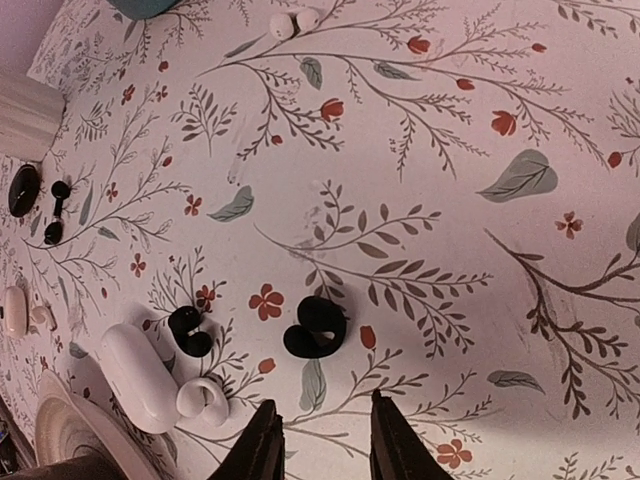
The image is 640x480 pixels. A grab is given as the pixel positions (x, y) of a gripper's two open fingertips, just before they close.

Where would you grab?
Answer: [[168, 301], [233, 363]]

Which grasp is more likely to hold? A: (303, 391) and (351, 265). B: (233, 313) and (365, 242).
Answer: A

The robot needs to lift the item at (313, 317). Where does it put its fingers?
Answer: [[304, 383], [329, 265]]

